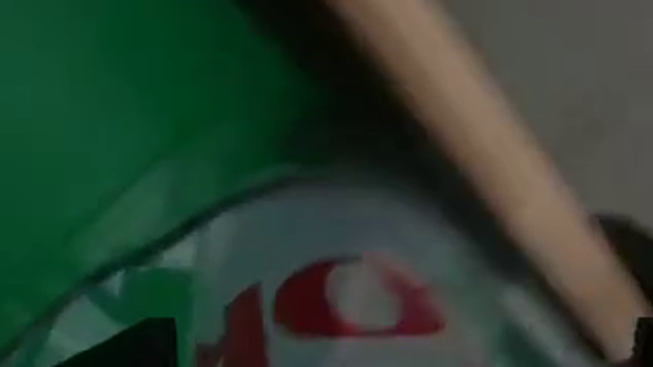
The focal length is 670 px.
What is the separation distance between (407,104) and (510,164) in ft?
0.137

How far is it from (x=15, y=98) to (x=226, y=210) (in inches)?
2.69

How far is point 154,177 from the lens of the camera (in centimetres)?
20.7

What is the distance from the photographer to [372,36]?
0.646ft

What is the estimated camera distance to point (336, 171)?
0.695 feet

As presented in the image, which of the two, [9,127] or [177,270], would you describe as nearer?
[9,127]

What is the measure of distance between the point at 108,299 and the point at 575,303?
0.166m

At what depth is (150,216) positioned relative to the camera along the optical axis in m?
0.211

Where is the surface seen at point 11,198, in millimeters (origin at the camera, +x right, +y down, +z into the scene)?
(-95, 5, 204)

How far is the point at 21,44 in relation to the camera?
0.619ft

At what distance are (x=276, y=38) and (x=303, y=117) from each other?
0.025 m

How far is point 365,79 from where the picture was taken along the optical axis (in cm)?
20.7

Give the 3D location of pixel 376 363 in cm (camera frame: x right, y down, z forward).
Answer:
(0.9, 3.3, 12.1)

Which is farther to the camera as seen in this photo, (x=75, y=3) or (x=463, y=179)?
(x=463, y=179)

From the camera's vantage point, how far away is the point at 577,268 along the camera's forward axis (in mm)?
238

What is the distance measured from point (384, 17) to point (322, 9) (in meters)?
0.018

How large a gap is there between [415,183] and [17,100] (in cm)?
12.2

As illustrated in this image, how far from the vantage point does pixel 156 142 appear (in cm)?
20.4

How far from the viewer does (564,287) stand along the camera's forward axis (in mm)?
241

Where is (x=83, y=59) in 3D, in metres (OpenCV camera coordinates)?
(-0.068, -0.035, 0.192)

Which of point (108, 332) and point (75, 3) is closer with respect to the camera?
point (75, 3)
